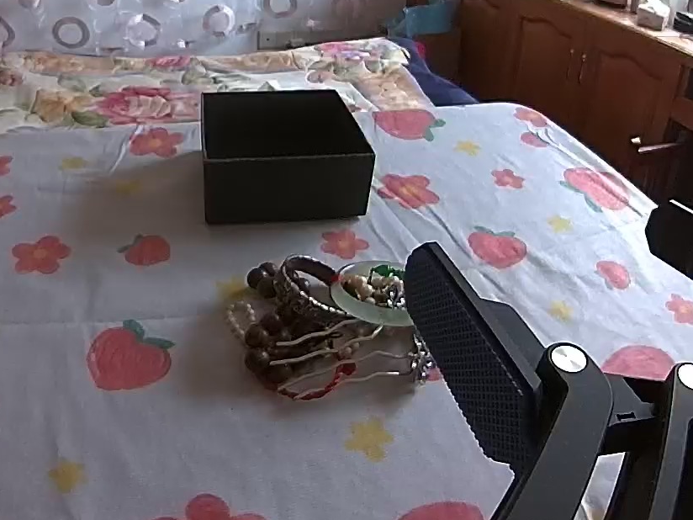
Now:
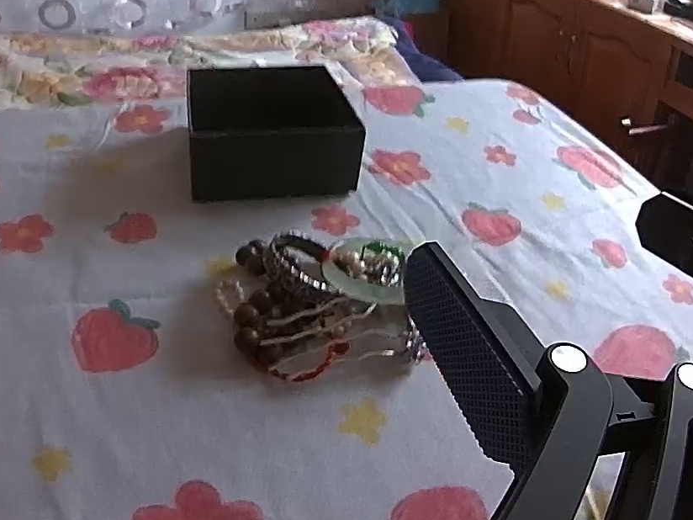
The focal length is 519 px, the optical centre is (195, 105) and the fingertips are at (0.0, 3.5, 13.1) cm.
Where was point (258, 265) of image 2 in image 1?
[269, 288]
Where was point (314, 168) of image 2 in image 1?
[324, 192]
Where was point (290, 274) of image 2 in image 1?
[300, 297]
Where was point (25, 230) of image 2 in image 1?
[42, 250]
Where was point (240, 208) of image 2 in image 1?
[252, 231]
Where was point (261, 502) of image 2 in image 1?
[268, 515]
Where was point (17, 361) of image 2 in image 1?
[33, 377]
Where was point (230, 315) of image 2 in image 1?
[241, 336]
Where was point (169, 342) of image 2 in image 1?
[182, 362]
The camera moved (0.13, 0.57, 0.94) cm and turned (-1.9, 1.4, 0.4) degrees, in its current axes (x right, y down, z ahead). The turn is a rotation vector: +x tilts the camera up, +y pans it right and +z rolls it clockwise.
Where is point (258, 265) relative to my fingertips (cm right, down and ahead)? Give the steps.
Same point in image 1: (269, 288)
Lens distortion: small
Without the rotation = (269, 288) rotated by (1.9, -1.4, -0.4) degrees = (257, 268)
Disparity in y = 268 - 265 = 3 px, too small to triangulate
Estimated depth ~ 29.3 cm
Right of the camera ~ 3.7 cm
Down from the camera ~ 9.4 cm
Offset = (right, down, depth) - fingertips = (3.7, 9.4, 29.3) - (0.0, 3.5, 13.1) = (3.7, 5.9, 16.2) cm
Between the fingers? no
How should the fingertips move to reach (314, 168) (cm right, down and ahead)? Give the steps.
Same point in image 1: (324, 192)
Lens distortion: small
Without the rotation = (324, 192) rotated by (1.9, -1.4, -0.4) degrees = (311, 173)
Disparity in y = 173 - 168 = 5 px, too small to triangulate
Estimated depth ~ 37.0 cm
Right of the camera ~ 8.6 cm
Down from the camera ~ 4.6 cm
Offset = (right, down, depth) - fingertips = (8.6, 4.6, 37.0) - (0.0, 3.5, 13.1) = (8.6, 1.1, 23.9) cm
Between the fingers? no
